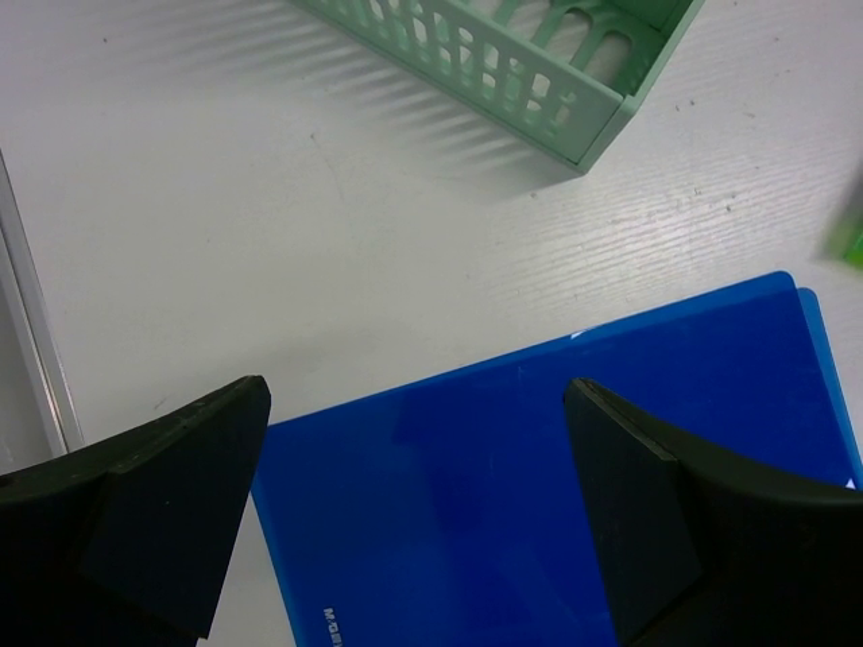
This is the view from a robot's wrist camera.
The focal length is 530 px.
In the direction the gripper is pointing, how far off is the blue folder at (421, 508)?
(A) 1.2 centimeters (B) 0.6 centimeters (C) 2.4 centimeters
C

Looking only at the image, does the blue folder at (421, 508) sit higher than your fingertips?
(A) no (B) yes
A

